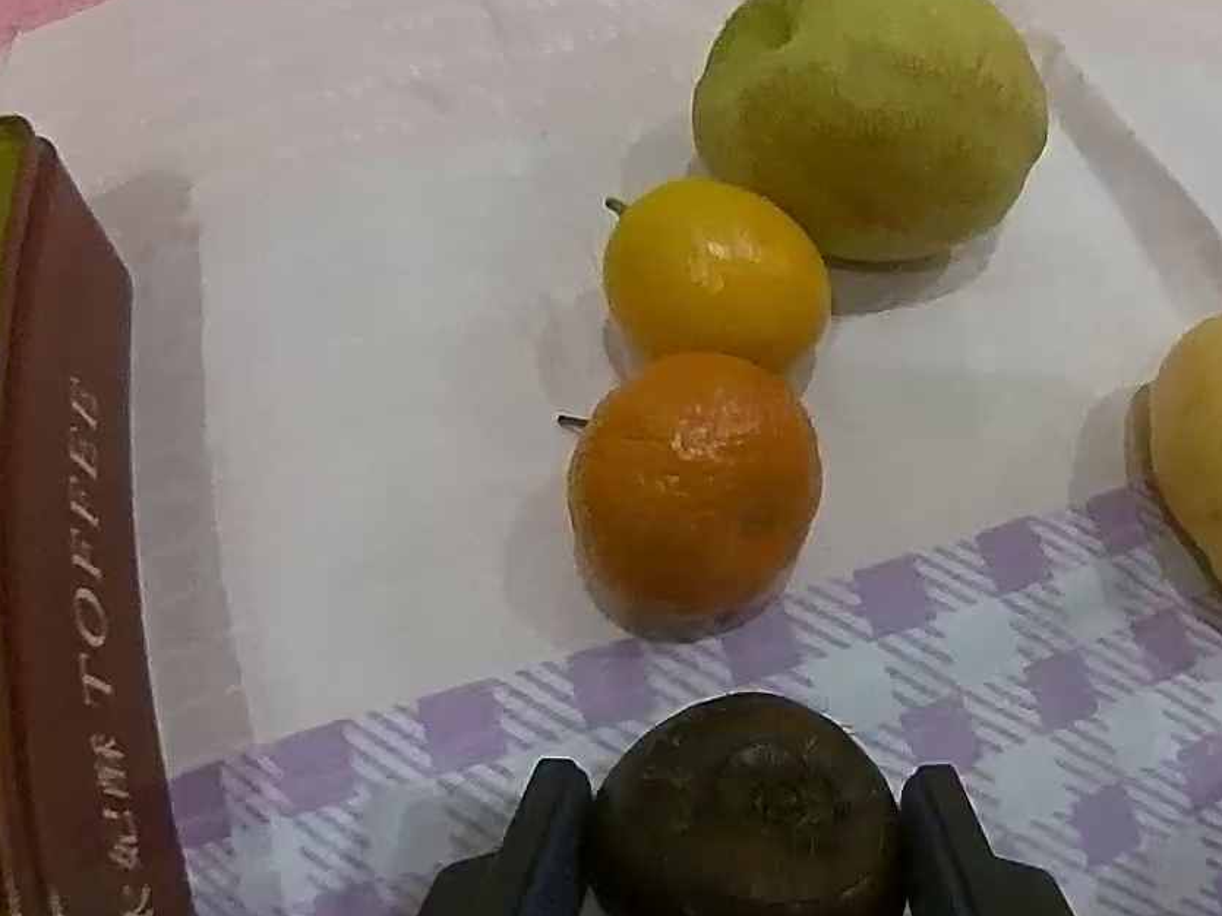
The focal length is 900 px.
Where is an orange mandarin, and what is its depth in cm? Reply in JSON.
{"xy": [695, 487], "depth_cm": 12.4}
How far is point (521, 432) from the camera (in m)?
0.159
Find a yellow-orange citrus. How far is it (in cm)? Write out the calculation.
Location: (717, 275)
Edge pixels: (602, 268), (831, 291)
Apparent size = √((831 − 602)² + (291 − 268)²) = 230 px
True size ≈ 3.9 cm
Distance from the camera = focal length × true size / apparent size = 900 × 3.9 / 230 = 15.3 cm
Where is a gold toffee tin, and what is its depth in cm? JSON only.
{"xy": [66, 499], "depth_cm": 11.5}
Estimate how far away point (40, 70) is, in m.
0.180
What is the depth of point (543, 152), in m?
0.183
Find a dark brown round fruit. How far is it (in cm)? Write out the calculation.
Location: (747, 839)
Edge pixels: (589, 842), (902, 842)
Apparent size = 902 − 589 = 313 px
True size ≈ 3.6 cm
Distance from the camera = focal length × true size / apparent size = 900 × 3.6 / 313 = 10.4 cm
